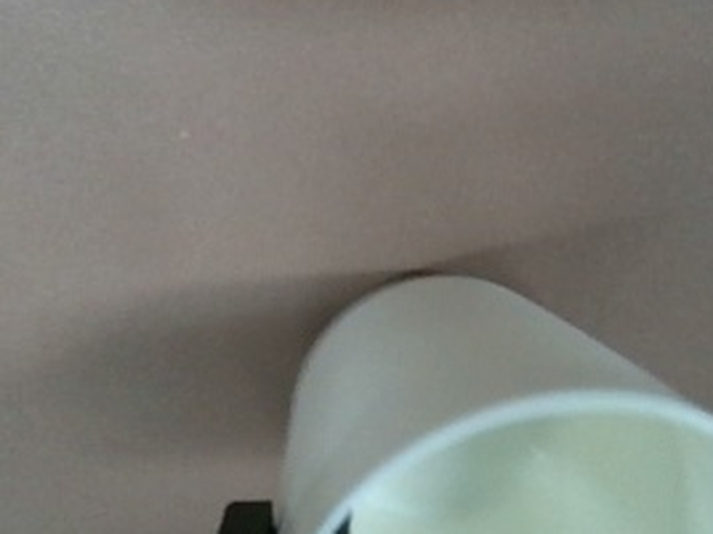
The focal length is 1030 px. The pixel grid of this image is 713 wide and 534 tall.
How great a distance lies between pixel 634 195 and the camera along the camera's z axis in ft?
0.668

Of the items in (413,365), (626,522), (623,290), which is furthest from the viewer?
(623,290)

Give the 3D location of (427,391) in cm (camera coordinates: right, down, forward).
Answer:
(0.9, 1.6, 13.9)

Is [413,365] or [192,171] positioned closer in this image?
[413,365]

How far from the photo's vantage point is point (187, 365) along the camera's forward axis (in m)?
0.211

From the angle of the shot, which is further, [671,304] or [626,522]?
[671,304]

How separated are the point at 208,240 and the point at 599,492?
0.088 metres

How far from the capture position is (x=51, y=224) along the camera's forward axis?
0.199 m

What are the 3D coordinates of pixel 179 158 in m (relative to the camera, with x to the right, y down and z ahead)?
(-0.034, -0.021, 0.196)

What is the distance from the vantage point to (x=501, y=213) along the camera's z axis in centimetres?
20.3

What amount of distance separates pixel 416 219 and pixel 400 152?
0.014m

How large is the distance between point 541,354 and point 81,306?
0.320 feet

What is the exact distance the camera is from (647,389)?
143 millimetres

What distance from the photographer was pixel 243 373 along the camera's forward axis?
212mm

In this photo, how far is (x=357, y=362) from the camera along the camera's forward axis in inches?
6.68

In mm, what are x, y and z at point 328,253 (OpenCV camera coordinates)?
(-6, -3, 204)

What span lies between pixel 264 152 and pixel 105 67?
34 mm

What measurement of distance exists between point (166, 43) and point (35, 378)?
0.074m

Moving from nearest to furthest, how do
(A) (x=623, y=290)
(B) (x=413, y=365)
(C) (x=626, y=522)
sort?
(B) (x=413, y=365), (C) (x=626, y=522), (A) (x=623, y=290)

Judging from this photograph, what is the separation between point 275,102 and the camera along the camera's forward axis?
0.193 metres

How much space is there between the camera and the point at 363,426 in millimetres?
140

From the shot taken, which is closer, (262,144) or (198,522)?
(262,144)

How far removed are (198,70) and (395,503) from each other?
0.096 metres
